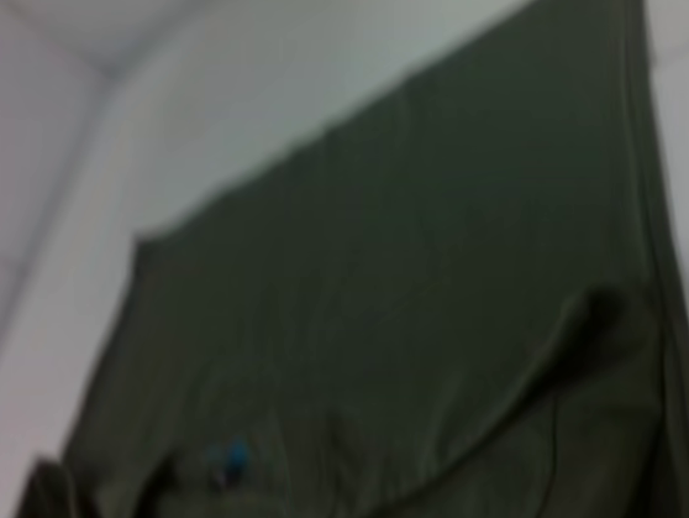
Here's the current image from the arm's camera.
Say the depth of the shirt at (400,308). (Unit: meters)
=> 0.396 meters.
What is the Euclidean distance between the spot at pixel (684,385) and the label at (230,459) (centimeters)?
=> 27.3 centimeters.
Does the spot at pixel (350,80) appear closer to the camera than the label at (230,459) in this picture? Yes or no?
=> No.
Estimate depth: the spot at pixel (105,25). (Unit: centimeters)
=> 114.6 centimeters.
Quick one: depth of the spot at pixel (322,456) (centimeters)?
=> 38.4 centimeters.
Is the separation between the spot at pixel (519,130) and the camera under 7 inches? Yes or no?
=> No.
